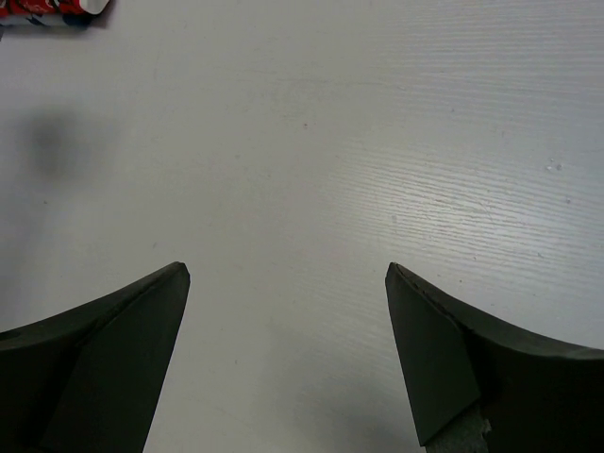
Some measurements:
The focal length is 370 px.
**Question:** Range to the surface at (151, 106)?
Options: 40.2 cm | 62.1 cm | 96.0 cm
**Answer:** 40.2 cm

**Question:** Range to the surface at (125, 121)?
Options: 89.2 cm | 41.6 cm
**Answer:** 41.6 cm

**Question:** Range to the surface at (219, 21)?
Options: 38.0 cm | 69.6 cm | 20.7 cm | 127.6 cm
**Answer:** 38.0 cm

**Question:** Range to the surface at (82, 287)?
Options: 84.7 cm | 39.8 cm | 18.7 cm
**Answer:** 39.8 cm

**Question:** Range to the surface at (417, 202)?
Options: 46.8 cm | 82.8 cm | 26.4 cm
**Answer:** 26.4 cm

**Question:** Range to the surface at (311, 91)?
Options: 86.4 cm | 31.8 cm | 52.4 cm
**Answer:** 31.8 cm

